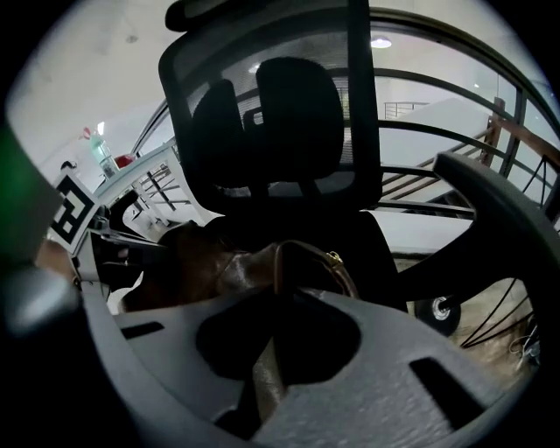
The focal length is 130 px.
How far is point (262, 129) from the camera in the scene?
212 millimetres

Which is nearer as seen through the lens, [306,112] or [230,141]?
[306,112]

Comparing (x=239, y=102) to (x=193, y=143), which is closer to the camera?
(x=239, y=102)

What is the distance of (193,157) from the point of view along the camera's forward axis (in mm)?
267

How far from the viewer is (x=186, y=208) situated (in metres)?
1.331

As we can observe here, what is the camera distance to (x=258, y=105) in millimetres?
190

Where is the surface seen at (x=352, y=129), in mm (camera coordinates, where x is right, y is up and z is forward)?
(114, 148, 172)

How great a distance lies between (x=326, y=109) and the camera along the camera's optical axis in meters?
0.168

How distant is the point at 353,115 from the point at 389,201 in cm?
55.4

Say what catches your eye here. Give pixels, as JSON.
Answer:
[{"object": "brown leather bag", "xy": [197, 262]}]

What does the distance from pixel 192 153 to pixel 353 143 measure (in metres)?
0.342

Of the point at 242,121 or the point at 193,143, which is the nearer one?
the point at 242,121

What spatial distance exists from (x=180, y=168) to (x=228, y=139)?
0.596 meters

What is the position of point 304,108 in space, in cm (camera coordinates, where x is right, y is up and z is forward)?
(3.9, 18.4, 17.7)

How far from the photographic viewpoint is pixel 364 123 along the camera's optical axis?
0.158 m

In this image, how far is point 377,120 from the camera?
5.78 inches

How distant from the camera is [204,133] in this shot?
236 millimetres

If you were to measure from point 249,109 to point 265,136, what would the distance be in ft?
0.196
